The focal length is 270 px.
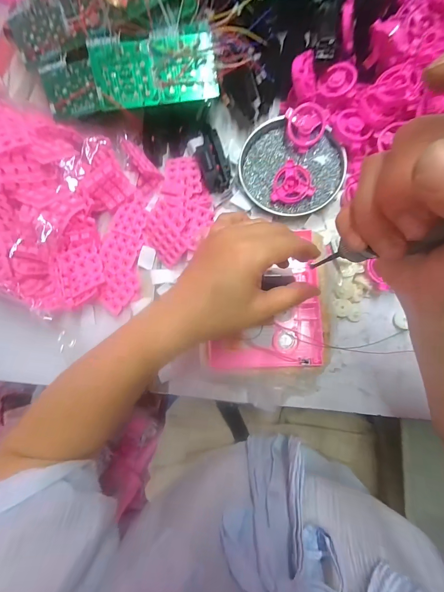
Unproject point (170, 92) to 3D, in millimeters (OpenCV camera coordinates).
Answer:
(-64, -251, 336)

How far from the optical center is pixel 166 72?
33.1 centimetres

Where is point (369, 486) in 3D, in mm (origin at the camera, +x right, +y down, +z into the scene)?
(215, 277, 398)

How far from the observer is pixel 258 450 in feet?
1.05

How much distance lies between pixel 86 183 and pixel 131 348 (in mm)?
240

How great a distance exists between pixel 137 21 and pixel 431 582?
1.964ft

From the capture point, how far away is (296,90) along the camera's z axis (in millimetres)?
354

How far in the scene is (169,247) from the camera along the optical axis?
1.174ft

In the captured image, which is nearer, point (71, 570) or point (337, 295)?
point (71, 570)

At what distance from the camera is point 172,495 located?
268mm

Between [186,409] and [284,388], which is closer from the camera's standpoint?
[284,388]

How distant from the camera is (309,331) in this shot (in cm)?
32.9

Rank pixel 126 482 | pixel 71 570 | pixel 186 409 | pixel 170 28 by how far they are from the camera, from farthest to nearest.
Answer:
pixel 126 482 → pixel 186 409 → pixel 170 28 → pixel 71 570

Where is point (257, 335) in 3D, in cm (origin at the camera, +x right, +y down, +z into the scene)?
(4.3, 4.9, 33.4)

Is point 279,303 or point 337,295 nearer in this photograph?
point 279,303

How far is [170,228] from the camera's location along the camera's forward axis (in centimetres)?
34.1

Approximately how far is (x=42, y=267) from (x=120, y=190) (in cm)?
14.1

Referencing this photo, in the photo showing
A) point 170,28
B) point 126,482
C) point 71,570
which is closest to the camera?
point 71,570

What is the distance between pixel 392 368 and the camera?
34.2cm

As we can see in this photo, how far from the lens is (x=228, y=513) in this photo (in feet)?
0.75

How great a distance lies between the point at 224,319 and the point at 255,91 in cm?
33.5

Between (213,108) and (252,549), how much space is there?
0.51 m

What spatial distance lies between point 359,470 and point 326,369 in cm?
18.0
